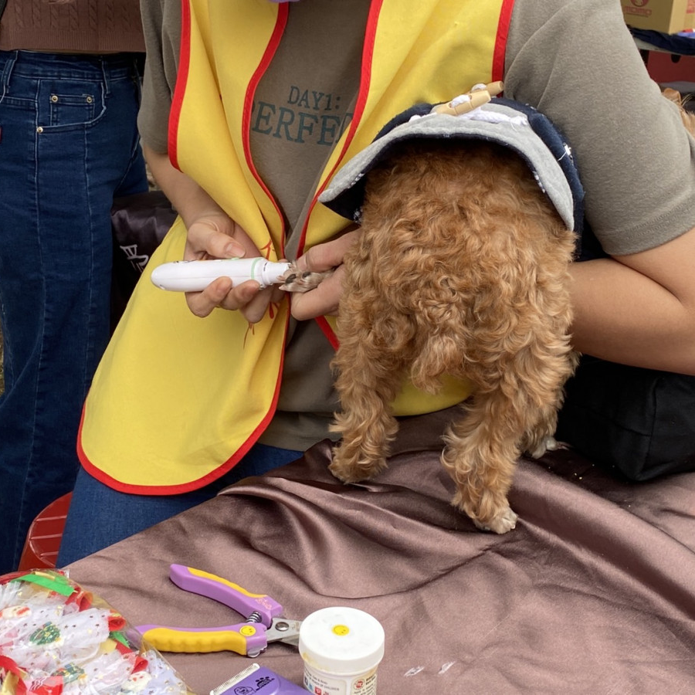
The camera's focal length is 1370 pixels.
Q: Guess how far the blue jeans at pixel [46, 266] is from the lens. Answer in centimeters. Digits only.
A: 179
